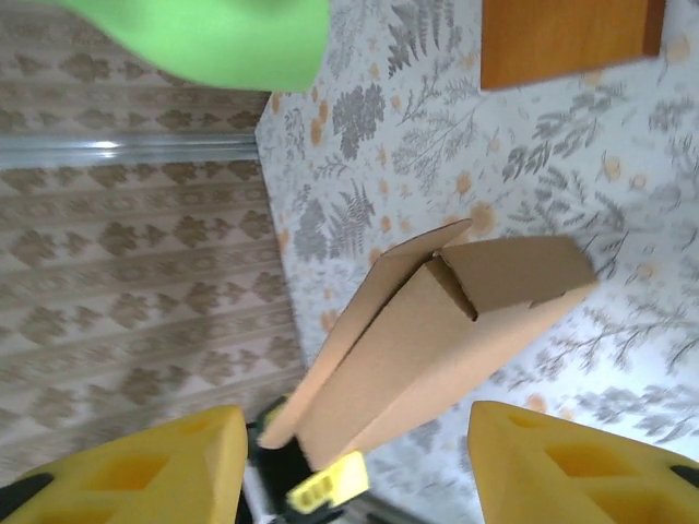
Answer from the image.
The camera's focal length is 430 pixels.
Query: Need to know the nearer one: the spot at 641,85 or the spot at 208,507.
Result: The spot at 208,507.
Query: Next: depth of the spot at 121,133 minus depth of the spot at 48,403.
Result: 4.4 inches.
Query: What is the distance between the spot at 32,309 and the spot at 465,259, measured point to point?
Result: 31.7 inches.
